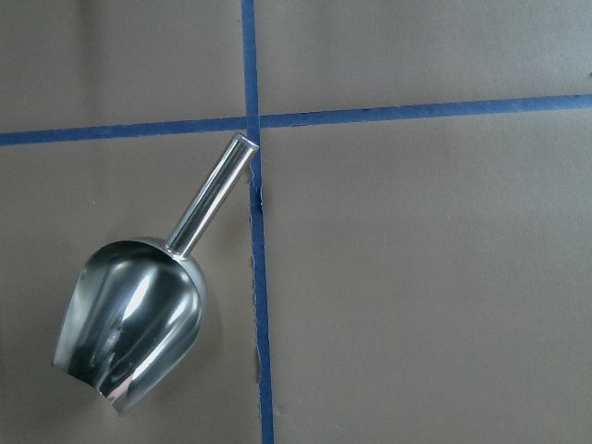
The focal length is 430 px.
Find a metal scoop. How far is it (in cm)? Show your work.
Position in the image: (133, 324)
Opposite edges: (102, 248), (204, 282)
Apparent size = sqrt((204 - 102)**2 + (282 - 248)**2) = 108 px
Real size ~ 7.5 cm
Depth = focal length * real size / apparent size = 430 * 7.5 / 108 = 29.9 cm
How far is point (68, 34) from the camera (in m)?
0.348
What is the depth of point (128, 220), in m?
0.349
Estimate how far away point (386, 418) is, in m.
0.337
